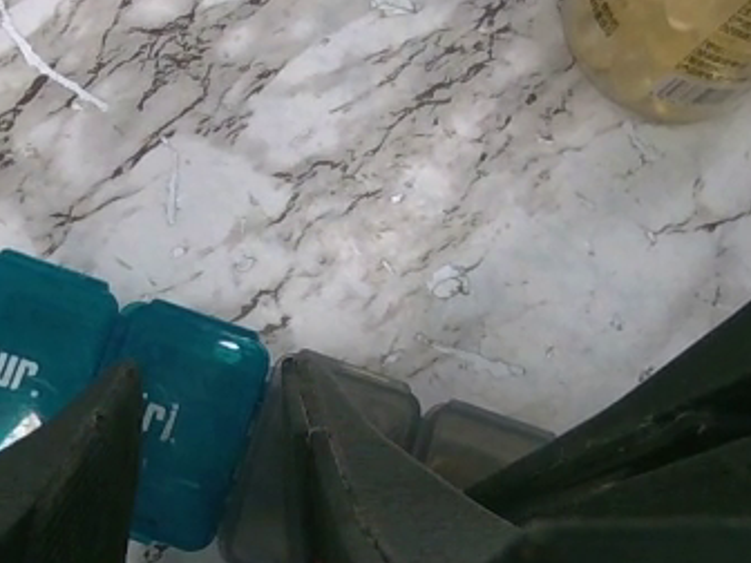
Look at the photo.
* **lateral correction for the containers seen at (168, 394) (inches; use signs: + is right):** -0.3
